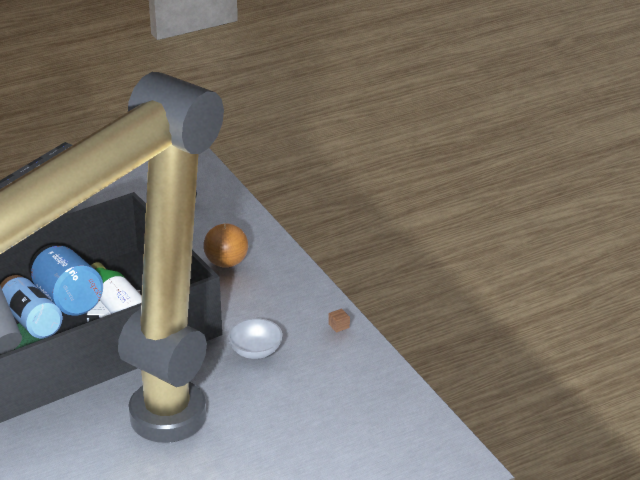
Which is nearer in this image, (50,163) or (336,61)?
(50,163)

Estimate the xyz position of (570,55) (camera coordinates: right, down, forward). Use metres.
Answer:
(0.861, -0.634, 4.905)

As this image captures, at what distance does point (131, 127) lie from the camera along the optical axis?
1.876m

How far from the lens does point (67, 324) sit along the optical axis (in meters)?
2.385

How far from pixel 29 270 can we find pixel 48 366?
309 millimetres

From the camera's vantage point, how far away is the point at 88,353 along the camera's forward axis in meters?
2.222

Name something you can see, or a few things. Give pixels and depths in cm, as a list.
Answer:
- bowl [255,338]: 235.1 cm
- jar [31,307]: 226.0 cm

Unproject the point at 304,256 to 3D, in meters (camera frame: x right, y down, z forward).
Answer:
(-0.028, 0.029, 2.549)

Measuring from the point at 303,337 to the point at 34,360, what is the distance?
0.450 meters

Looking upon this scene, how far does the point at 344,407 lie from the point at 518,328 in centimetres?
152.8

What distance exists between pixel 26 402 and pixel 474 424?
4.731 feet

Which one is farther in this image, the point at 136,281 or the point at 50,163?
the point at 136,281

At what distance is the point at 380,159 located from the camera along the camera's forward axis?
14.271 feet

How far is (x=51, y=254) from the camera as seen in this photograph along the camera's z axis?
2.353m

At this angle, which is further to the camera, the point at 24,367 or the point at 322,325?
the point at 322,325

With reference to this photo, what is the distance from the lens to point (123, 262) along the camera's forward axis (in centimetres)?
253.0

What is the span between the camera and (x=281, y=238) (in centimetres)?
259.6

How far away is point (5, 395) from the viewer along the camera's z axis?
2.170 meters
